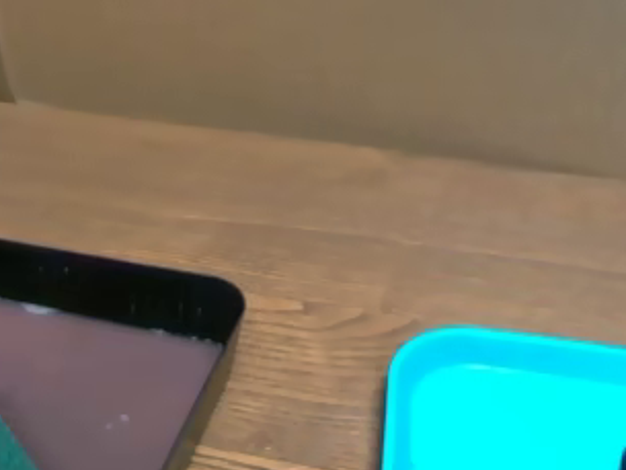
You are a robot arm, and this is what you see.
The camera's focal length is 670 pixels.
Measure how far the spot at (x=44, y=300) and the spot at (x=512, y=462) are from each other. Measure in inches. 10.3 in.
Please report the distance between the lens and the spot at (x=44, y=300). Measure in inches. 14.8 in.
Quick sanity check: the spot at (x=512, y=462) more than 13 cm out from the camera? Yes.
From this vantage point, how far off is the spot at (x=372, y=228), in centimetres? 49.1 cm.
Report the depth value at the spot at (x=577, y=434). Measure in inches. 12.8 in.
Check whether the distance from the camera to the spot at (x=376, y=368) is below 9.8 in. No.
